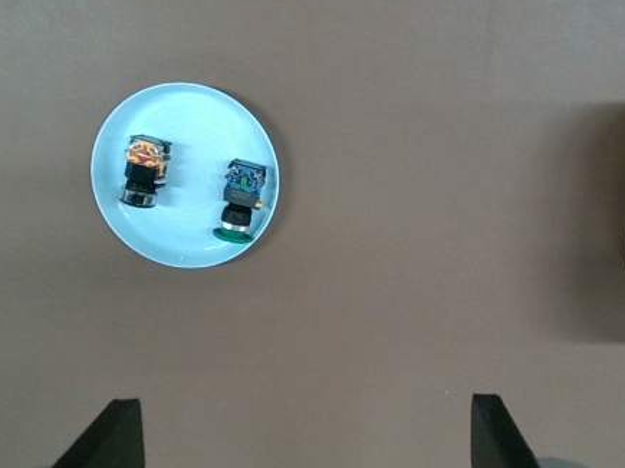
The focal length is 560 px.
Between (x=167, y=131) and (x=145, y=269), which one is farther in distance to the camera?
(x=145, y=269)

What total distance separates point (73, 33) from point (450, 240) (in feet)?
1.392

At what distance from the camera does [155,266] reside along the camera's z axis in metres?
0.599

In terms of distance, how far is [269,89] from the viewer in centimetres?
54.0

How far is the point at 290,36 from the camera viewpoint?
20.65 inches

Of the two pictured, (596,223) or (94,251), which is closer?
(596,223)

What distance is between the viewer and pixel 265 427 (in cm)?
64.1

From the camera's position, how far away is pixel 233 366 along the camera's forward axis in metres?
0.624

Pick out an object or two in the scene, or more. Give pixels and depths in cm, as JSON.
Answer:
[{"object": "toy figurine", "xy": [144, 171], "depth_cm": 54.3}]

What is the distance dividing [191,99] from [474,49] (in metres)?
0.279

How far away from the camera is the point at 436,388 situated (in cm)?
61.4

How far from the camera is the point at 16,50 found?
1.794 ft

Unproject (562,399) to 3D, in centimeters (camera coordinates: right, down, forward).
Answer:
(27.6, 18.3, 60.8)

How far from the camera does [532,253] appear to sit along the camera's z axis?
566mm

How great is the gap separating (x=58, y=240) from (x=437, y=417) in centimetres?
45.1

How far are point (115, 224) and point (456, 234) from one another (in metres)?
0.346

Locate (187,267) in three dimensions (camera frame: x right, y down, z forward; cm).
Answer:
(-12.6, 3.3, 57.7)

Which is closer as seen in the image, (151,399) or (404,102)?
(404,102)
